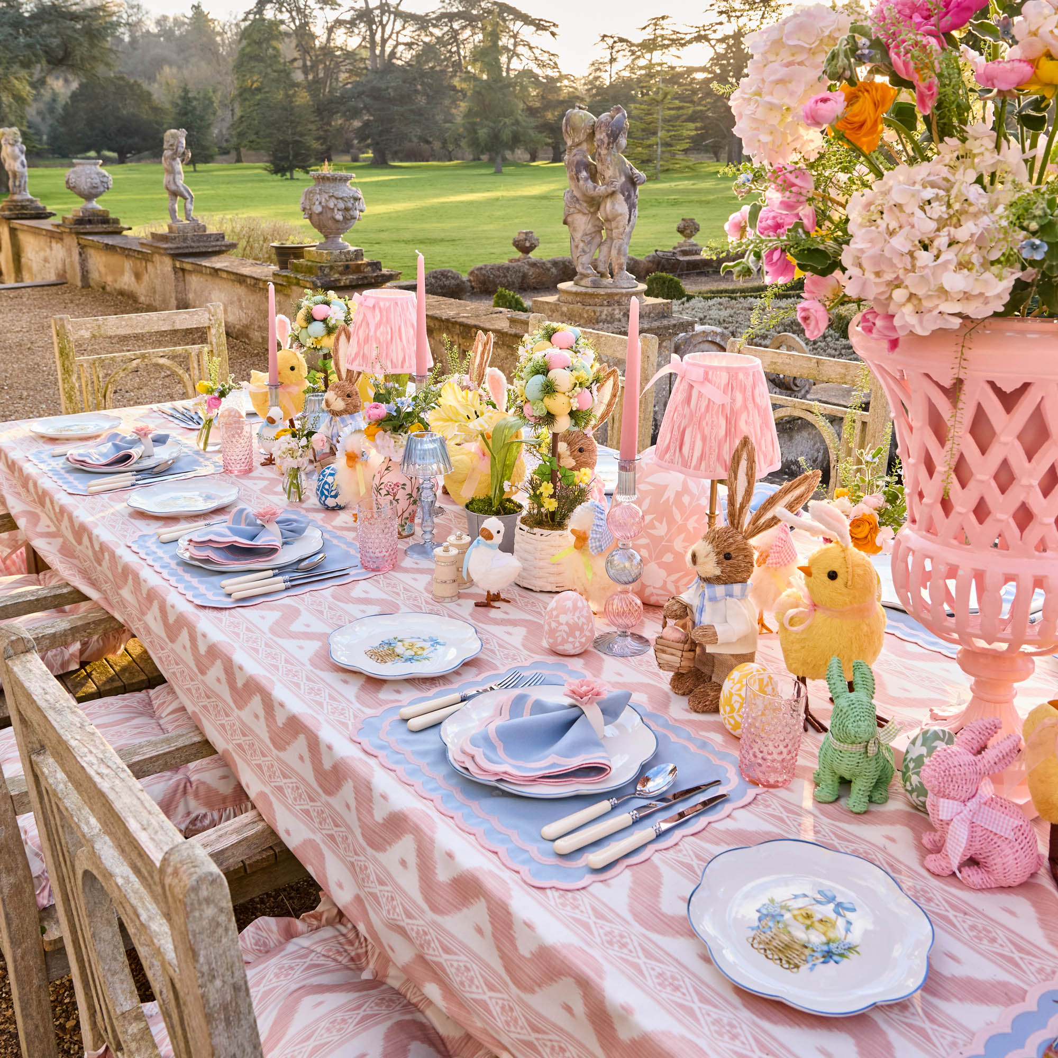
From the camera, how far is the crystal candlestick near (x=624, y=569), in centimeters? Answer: That's 177.4 cm.
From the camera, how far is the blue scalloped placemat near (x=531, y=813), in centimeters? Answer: That's 146.1 cm.
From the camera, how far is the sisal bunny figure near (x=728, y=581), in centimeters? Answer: That's 164.7 cm.
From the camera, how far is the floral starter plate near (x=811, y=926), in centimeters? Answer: That's 130.7 cm.
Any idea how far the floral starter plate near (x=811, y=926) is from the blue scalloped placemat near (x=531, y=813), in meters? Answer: About 0.321 m apart.
